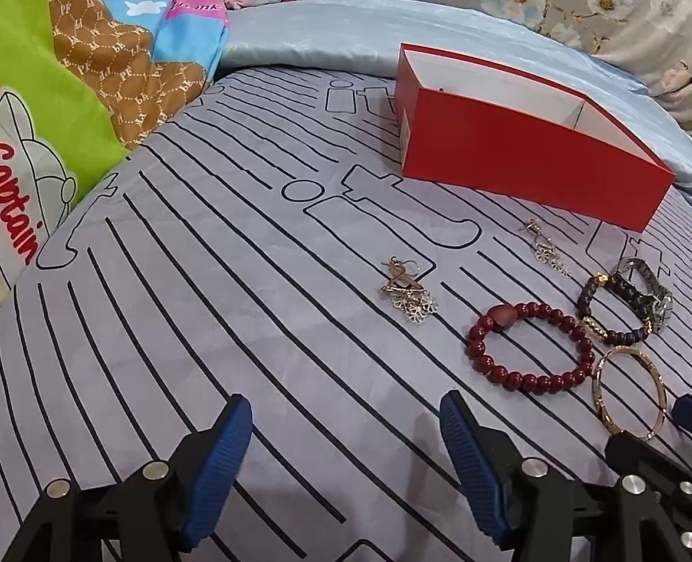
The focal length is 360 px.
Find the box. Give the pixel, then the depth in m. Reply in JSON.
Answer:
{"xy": [527, 155], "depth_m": 0.213}

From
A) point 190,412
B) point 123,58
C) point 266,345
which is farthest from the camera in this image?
point 123,58

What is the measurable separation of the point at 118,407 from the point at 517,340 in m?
0.180

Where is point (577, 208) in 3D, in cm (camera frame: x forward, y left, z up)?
(23.7, -17.9, 5.9)

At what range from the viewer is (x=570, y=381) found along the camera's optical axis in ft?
0.459

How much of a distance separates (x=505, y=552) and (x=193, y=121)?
36.4 cm

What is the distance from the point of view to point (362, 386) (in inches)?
5.43

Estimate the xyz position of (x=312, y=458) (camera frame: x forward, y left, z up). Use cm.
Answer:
(11.7, 1.2, -6.2)

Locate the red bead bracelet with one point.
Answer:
(531, 347)

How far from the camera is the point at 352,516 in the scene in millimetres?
103

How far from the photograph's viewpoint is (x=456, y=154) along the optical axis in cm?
22.2

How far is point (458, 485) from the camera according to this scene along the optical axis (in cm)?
11.2

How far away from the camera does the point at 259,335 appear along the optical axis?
0.149 meters

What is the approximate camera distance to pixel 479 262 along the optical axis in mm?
191

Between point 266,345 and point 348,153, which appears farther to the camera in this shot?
point 348,153

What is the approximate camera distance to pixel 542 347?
0.157 meters

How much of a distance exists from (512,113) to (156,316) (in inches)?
9.03

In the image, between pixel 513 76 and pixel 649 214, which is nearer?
pixel 649 214

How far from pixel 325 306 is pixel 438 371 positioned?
5.7 centimetres
